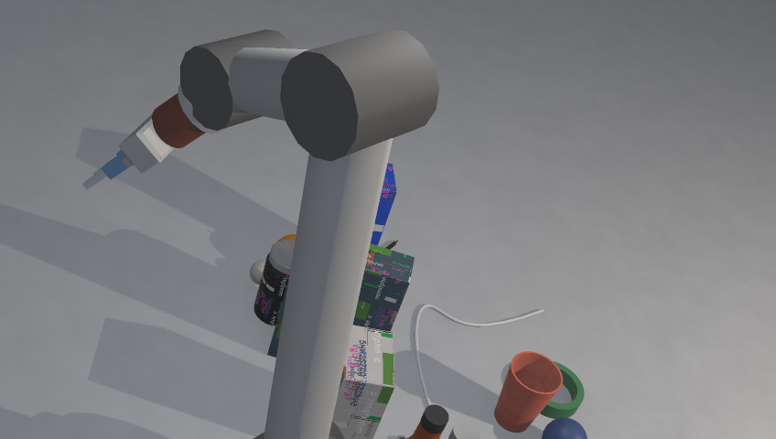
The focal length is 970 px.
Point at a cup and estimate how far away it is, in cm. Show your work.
Pixel: (522, 400)
Edges: (504, 385), (549, 401)
Size in pixels = √((549 − 504)² + (401 − 385)²) = 48 px
Real size ≈ 6.9 cm
Distance from the camera = focal length × real size / size in pixels = 970 × 6.9 / 48 = 139.4 cm
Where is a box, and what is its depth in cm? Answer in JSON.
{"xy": [365, 382], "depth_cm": 122.8}
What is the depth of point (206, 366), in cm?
139.3
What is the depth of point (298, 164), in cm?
181.5
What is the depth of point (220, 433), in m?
1.312
